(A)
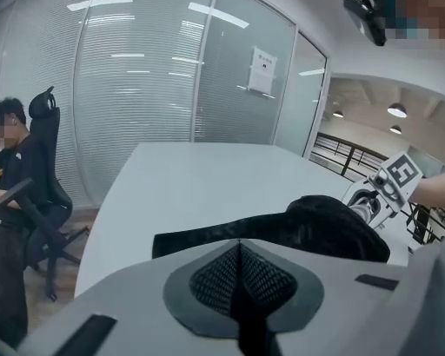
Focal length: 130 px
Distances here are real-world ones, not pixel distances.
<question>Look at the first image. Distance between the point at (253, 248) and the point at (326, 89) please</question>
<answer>255 centimeters.</answer>
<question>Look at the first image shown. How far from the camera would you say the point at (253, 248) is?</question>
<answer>9 centimeters.</answer>
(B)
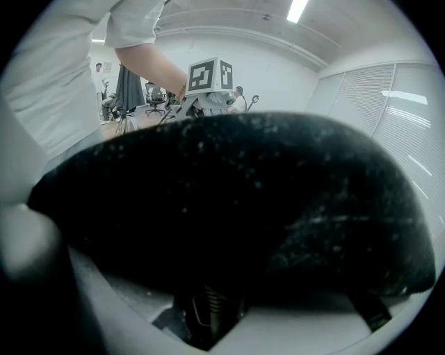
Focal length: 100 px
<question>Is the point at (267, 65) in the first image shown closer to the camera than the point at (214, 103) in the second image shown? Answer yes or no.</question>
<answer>No.</answer>
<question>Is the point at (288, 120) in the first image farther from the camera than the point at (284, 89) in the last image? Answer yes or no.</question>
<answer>No.</answer>
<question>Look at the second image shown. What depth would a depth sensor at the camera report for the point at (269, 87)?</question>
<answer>215 centimeters.</answer>
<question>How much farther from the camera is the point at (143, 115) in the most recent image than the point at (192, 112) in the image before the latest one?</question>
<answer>112 centimeters.</answer>
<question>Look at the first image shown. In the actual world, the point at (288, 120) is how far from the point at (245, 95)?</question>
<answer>72 centimeters.</answer>
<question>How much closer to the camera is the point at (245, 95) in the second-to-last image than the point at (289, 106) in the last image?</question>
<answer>101 centimeters.</answer>
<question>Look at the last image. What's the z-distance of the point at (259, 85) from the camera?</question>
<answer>222 centimeters.</answer>
